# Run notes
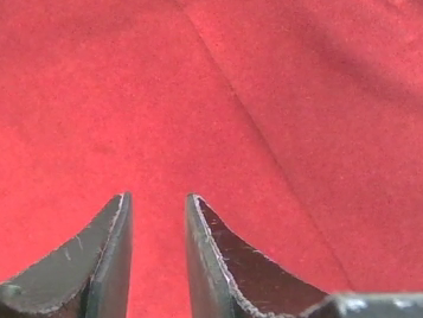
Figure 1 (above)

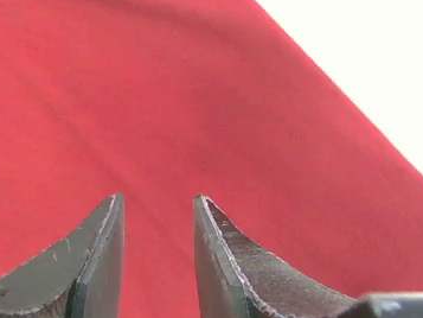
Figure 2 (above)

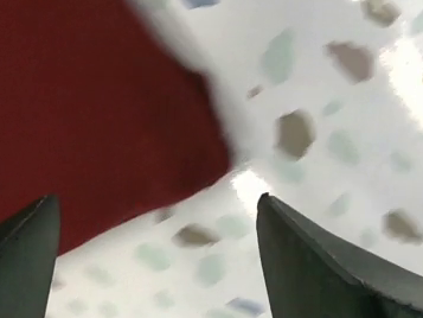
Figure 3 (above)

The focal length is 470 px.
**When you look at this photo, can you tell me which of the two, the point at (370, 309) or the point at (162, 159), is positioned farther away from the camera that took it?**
point at (162, 159)

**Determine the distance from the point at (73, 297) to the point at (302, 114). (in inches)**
6.5

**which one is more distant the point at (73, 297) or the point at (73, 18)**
point at (73, 297)

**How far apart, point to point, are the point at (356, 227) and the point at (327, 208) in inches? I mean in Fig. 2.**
0.7

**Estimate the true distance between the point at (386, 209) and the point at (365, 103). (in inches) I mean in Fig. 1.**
1.9

